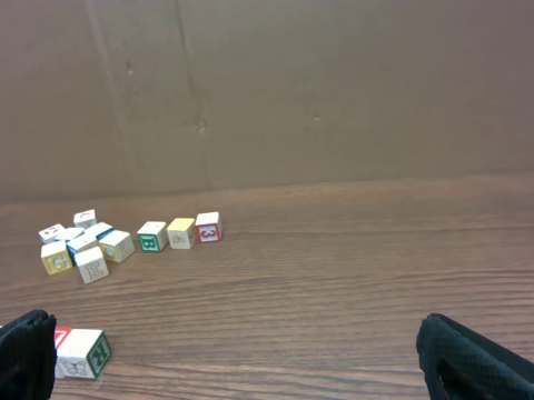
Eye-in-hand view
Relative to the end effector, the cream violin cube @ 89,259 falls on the left.
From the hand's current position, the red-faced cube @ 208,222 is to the left.
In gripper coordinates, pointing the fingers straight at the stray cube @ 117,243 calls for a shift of 17 cm left and 18 cm down.
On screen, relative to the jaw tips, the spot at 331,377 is lower.
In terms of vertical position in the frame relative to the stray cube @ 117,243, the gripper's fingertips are further down.
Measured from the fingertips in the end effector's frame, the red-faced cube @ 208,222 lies 5 cm left, 16 cm down and 35 cm forward.
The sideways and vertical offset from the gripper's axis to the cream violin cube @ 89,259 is 19 cm left and 18 cm down.
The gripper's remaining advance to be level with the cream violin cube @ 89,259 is 29 cm.
